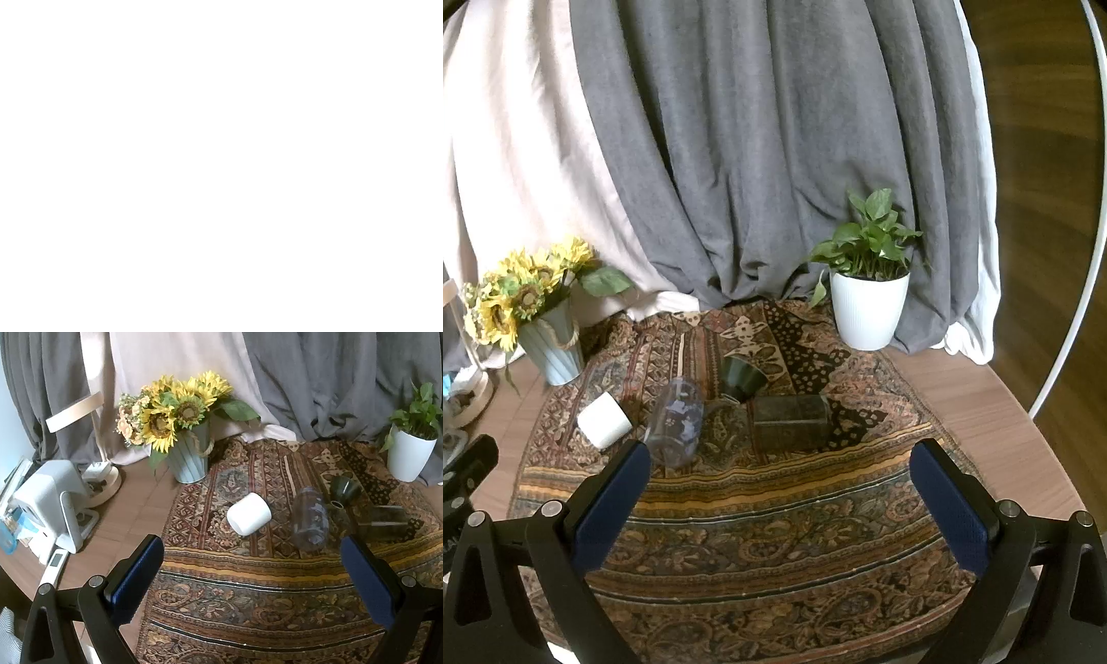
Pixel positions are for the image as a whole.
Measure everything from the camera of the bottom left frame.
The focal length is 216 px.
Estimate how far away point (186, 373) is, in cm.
51.6
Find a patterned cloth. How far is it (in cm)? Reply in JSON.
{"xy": [254, 604], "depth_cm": 29.6}
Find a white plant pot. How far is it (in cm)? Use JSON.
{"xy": [410, 454], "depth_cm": 44.5}
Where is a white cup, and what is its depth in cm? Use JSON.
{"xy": [249, 518], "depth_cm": 38.8}
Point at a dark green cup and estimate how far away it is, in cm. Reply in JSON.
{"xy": [345, 487], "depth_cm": 43.2}
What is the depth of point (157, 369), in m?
0.504
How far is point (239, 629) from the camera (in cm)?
26.2
